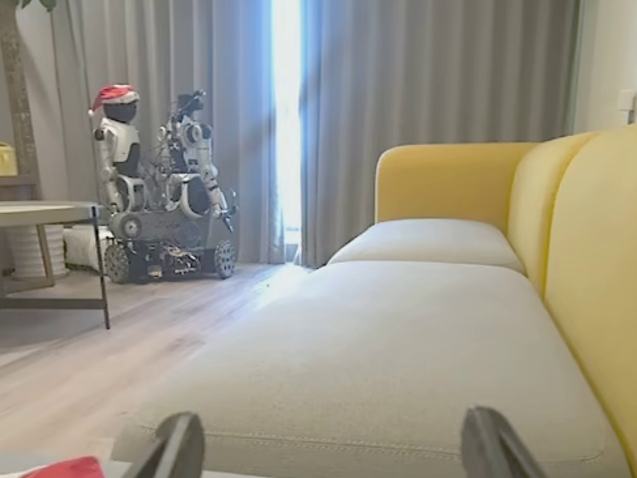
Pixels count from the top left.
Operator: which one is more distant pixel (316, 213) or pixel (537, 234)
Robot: pixel (316, 213)
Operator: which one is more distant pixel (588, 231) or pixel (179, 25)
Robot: pixel (179, 25)
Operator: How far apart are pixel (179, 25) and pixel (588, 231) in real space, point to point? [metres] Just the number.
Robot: 3.37
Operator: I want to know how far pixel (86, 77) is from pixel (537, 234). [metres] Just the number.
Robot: 3.26
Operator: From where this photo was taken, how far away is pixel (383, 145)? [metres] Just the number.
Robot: 3.81
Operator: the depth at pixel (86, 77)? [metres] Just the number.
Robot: 4.13
